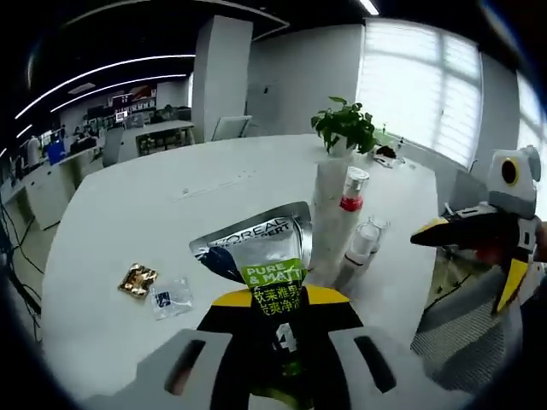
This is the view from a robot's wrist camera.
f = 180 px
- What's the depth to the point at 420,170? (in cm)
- It's about 111.7 cm away.
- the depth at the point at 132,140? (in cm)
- Roughly 152.4 cm.
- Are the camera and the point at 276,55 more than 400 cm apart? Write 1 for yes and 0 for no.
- 0
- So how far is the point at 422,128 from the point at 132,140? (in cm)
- Around 348.5 cm, point to point.
